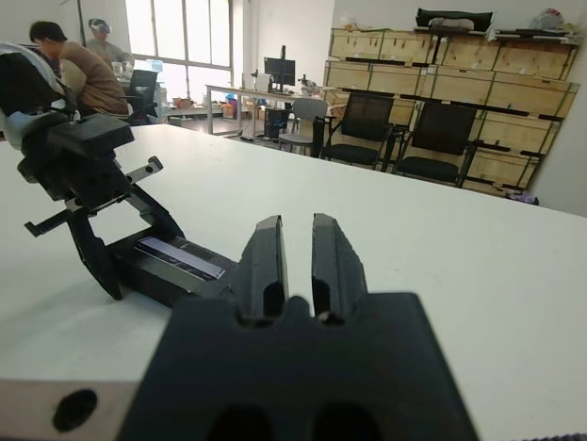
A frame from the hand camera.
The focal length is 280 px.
farther target (the surface at (293, 235), the surface at (382, 88)): The surface at (382, 88).
farther target (the surface at (468, 238), the surface at (445, 201)): The surface at (445, 201).
farther target (the surface at (233, 223), the surface at (490, 76)): The surface at (490, 76).
camera range to the surface at (467, 306): 22.8cm.
estimated 3D distance, the surface at (293, 235) to the surface at (467, 306): 17.8cm.
